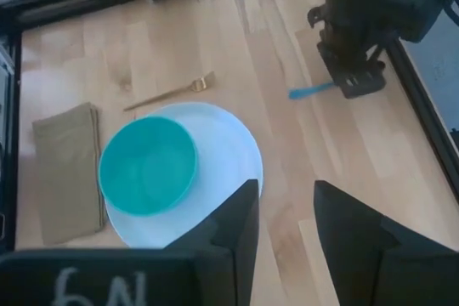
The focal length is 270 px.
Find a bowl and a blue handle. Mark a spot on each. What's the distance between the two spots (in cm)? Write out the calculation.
Bowl: pixel (150, 156), depth ~ 46.4 cm
Blue handle: pixel (301, 93), depth ~ 49.5 cm
Difference across the image ~ 28.6 cm
Depth difference = 49.5 - 46.4 = 3.1 cm
Straight-line distance = sqrt(difference across the image**2 + depth difference**2) = sqrt(28.6**2 + 3.1**2) = 28.8 cm
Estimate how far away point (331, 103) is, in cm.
48.5
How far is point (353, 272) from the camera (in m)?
0.07
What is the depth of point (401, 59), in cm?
48.2
